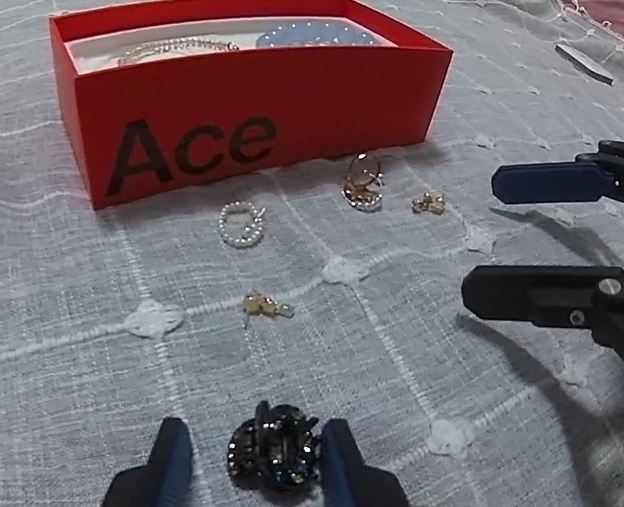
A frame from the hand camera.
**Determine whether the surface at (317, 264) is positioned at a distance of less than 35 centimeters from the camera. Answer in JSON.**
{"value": true}

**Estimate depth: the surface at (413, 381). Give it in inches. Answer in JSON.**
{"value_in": 5.5}

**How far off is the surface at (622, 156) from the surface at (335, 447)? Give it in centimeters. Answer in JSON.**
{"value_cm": 19.2}

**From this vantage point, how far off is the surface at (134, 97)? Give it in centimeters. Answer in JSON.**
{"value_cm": 14.5}

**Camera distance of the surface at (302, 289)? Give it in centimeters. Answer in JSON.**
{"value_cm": 16.0}

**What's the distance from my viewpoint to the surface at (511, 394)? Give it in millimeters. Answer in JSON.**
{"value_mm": 142}

